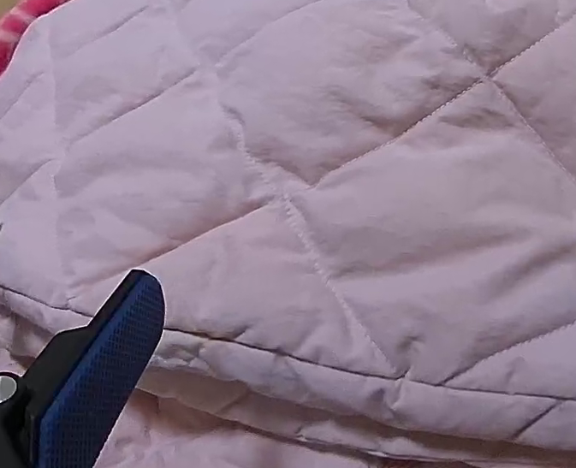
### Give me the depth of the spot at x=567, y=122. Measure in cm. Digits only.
12.7

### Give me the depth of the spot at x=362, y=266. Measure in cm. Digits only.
13.4

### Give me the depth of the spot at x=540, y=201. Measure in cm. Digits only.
12.2

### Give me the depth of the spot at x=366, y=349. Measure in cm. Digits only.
12.8

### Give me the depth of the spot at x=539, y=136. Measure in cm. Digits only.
12.9

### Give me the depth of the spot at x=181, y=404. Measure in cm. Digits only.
19.1

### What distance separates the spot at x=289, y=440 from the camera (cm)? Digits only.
16.7

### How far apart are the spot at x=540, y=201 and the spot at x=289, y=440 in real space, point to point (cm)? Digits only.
10.9

